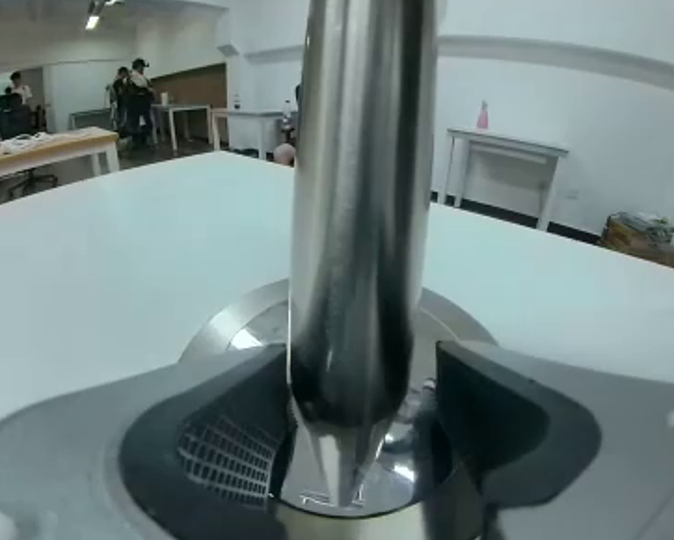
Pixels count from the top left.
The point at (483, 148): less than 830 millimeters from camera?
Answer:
no
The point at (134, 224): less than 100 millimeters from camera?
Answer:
no
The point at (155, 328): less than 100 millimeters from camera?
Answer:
no
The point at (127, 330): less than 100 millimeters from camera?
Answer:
no
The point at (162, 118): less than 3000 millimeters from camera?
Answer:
no
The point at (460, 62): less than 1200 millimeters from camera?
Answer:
no
